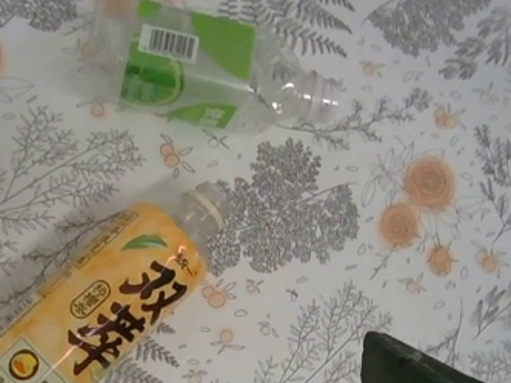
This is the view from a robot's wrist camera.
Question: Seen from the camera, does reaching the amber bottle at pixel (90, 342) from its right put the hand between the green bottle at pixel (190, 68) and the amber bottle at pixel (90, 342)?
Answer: yes

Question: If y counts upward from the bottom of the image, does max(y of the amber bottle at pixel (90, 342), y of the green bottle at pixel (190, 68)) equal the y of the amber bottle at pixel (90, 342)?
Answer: no

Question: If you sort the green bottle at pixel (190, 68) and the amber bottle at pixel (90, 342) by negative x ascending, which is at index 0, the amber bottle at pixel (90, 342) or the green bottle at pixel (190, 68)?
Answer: the green bottle

